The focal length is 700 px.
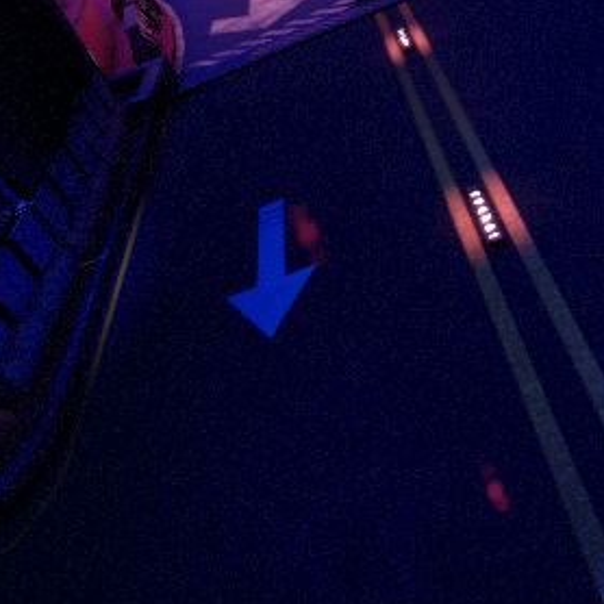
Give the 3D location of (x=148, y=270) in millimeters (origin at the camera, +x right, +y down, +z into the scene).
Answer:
(-1943, -357, 9815)

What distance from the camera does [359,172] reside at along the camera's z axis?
31.1ft

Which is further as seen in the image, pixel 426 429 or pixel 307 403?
pixel 307 403

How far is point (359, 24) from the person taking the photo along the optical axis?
1423 cm

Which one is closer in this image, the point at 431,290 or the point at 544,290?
the point at 544,290

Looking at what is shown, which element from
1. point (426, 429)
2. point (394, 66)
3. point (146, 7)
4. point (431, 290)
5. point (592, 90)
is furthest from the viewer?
point (146, 7)

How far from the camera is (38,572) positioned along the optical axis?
6.23 metres

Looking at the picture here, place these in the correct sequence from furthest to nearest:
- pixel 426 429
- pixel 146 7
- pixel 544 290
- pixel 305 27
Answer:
pixel 146 7 > pixel 305 27 > pixel 544 290 > pixel 426 429

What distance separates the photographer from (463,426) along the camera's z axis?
210 inches

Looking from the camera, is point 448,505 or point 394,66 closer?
point 448,505

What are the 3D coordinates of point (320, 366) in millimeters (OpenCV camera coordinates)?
(215, 640, 6717)

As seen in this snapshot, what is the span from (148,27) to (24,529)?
1476cm

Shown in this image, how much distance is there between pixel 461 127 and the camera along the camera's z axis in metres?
9.26

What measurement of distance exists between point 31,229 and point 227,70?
6.88 m

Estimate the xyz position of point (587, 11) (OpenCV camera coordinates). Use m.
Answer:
(4.33, -4.31, 10.39)

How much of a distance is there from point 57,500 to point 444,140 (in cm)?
622

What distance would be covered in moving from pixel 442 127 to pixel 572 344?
4.81 meters

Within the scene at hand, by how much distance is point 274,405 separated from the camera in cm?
657

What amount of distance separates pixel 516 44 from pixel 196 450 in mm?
7809

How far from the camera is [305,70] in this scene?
44.1 feet

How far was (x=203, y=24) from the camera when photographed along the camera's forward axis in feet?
63.3

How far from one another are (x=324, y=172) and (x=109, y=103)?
19.2ft

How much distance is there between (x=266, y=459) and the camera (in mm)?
6059
